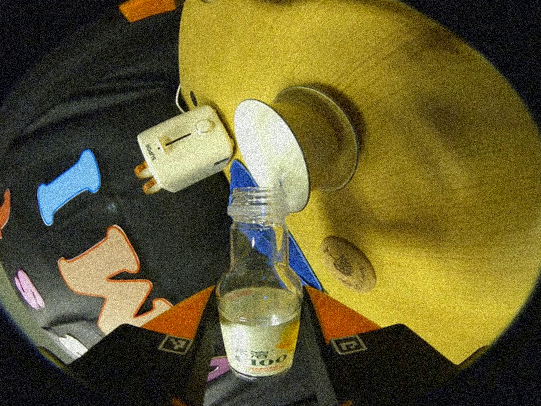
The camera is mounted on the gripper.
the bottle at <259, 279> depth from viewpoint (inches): 3.9
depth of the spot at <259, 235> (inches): 3.9
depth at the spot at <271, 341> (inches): 3.4
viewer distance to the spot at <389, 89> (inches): 2.8
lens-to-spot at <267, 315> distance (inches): 3.5
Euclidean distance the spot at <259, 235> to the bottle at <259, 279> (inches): 1.1
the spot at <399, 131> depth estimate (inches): 3.3
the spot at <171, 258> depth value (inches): 16.5
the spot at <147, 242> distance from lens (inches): 15.9
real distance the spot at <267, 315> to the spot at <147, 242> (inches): 17.2
